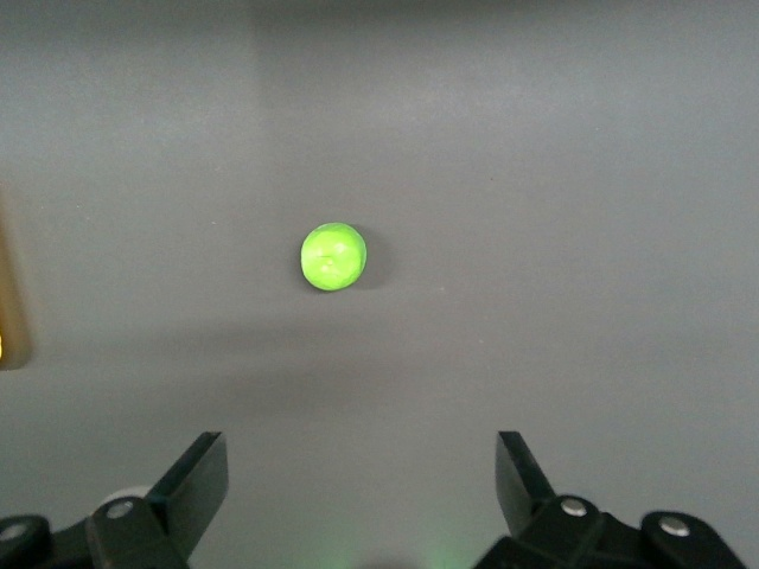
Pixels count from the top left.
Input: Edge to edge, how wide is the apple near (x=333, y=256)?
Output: Something like 0.075m.
